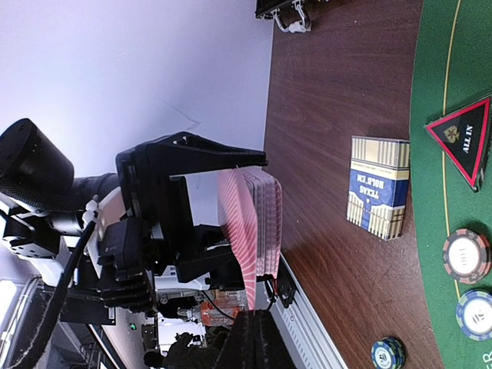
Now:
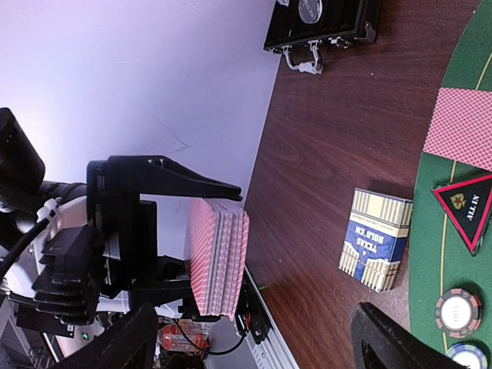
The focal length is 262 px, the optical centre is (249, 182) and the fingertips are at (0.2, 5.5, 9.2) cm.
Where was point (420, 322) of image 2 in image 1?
[431, 269]
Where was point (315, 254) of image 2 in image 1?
[327, 210]
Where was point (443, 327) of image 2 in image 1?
[453, 273]
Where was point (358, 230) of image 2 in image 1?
[360, 178]
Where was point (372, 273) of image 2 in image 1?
[377, 220]
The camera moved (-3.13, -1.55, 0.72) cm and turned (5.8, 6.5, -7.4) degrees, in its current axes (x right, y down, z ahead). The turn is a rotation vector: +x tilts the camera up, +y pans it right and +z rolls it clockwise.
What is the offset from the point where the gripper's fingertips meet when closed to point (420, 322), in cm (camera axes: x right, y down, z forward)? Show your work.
Same point in image 1: (431, 269)
Lens distortion: too large to triangulate
Depth: about 17.4 cm
Right of the camera: about 15.2 cm
Down from the camera: about 12.4 cm
Offset = (right, down, depth) - fingertips = (15.2, 12.4, 17.4) - (0.2, 5.5, 9.2) = (15.0, 6.9, 8.2) cm
Would closing now pinch that exact spot? no
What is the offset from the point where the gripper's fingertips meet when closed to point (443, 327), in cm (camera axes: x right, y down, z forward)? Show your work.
Same point in image 1: (453, 273)
Lens distortion: too large to triangulate
Depth: about 14.4 cm
Right of the camera: about 15.4 cm
Down from the camera: about 11.5 cm
Offset = (right, down, depth) - fingertips = (15.4, 11.5, 14.4) - (0.2, 5.5, 9.2) = (15.2, 6.0, 5.2) cm
Would closing now pinch that exact spot? no
